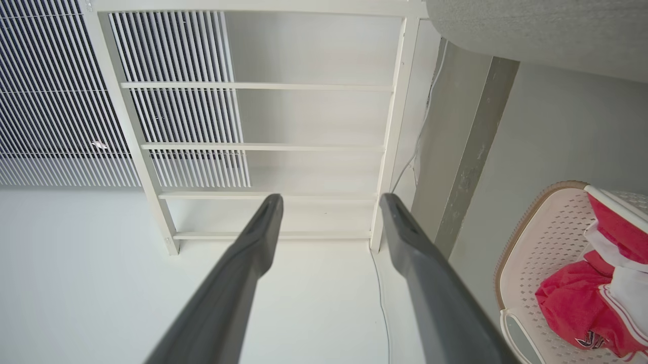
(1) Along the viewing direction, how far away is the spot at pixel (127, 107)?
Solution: 76.6cm
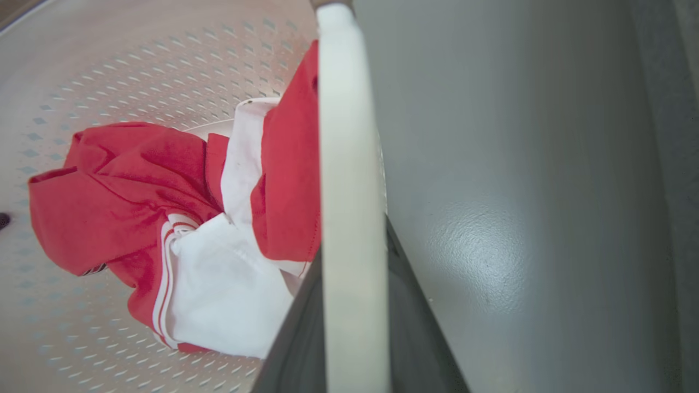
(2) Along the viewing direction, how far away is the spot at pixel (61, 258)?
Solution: 17.1cm
